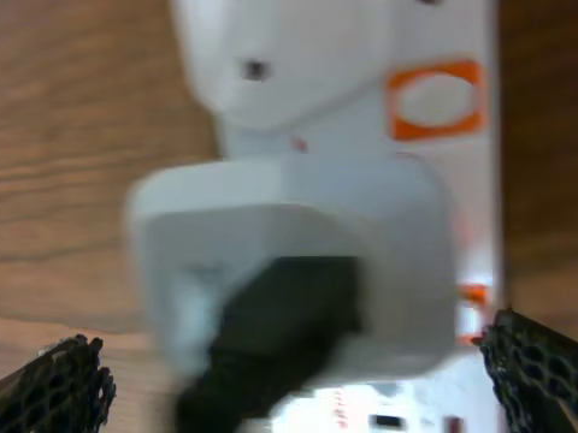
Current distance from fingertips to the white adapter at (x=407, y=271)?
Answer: 1.8 inches
